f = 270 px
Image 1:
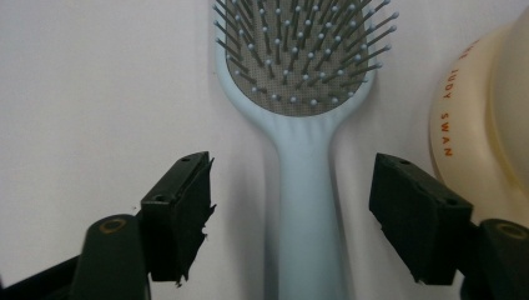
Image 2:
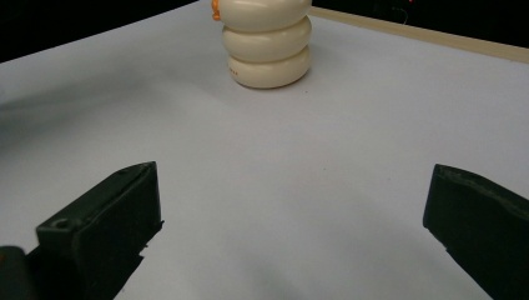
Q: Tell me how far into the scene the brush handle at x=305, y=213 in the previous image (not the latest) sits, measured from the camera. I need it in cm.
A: ~10.6 cm
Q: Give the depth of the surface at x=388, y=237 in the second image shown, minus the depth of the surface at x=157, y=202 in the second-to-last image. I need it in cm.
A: 10.9 cm
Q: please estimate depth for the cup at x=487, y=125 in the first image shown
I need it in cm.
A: ~9.3 cm
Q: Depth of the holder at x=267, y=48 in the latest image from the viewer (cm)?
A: ~27.9 cm
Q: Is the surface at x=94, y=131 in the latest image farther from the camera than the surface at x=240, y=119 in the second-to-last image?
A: yes
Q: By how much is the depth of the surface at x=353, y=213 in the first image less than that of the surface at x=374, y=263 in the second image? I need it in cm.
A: 3.8 cm
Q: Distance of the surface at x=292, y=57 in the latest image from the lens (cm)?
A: ~29.6 cm
